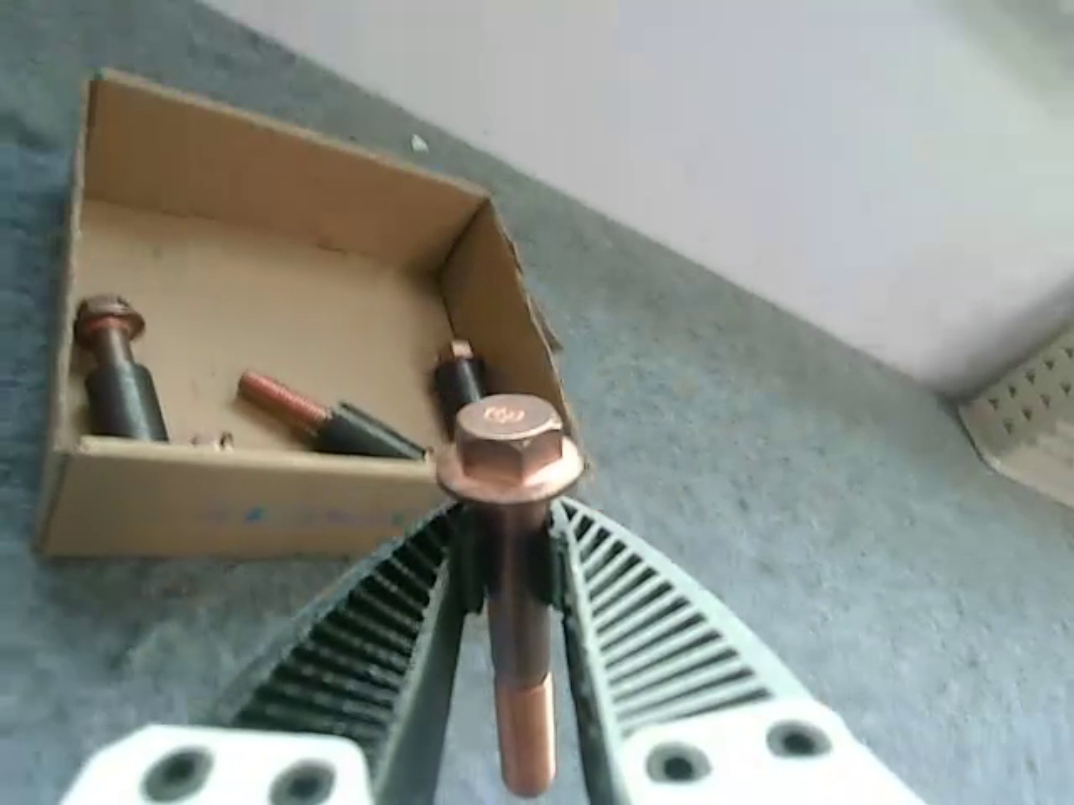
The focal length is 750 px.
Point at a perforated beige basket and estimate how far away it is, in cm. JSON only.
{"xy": [1019, 423], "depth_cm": 60.8}
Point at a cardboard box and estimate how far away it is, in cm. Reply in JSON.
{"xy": [277, 250], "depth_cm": 30.8}
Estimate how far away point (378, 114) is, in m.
0.425
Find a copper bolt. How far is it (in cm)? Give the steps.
Location: (265, 393)
Endpoints: (240, 380), (324, 422)
Size in pixels = sqrt((324 - 240)**2 + (422 - 380)**2) = 94 px
Actual size ~ 3.1 cm
Distance = focal length * actual size / size in pixels = 750 * 3.1 / 94 = 24.7 cm
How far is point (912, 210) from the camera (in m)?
0.520
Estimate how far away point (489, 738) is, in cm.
23.4
